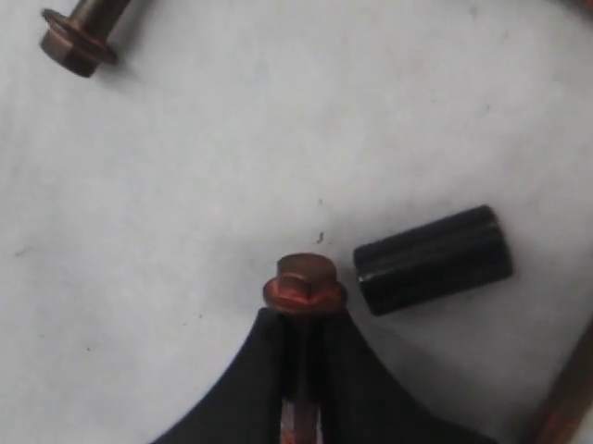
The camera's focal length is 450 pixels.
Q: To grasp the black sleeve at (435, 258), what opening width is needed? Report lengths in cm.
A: 1.7 centimetres
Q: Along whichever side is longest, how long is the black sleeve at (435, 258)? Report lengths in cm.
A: 3.4 centimetres
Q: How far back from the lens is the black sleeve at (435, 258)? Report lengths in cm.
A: 10.3 centimetres
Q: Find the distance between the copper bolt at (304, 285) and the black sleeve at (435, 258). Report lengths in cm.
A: 3.1 centimetres
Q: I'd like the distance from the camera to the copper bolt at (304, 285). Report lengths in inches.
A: 3.9 inches
